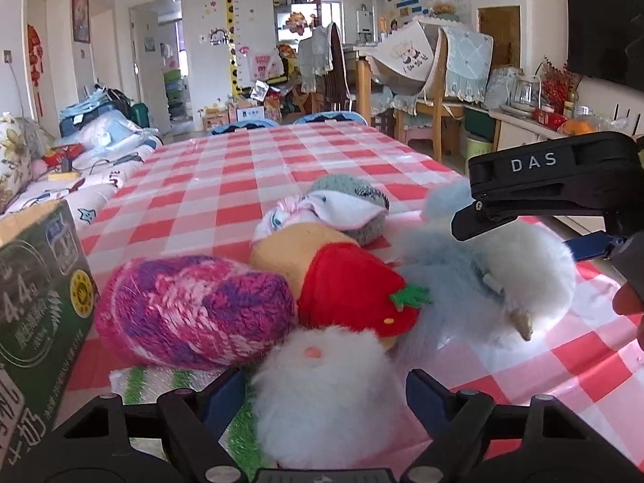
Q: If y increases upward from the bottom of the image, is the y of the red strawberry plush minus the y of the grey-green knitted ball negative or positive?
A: negative
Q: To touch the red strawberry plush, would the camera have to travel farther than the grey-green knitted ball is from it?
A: no
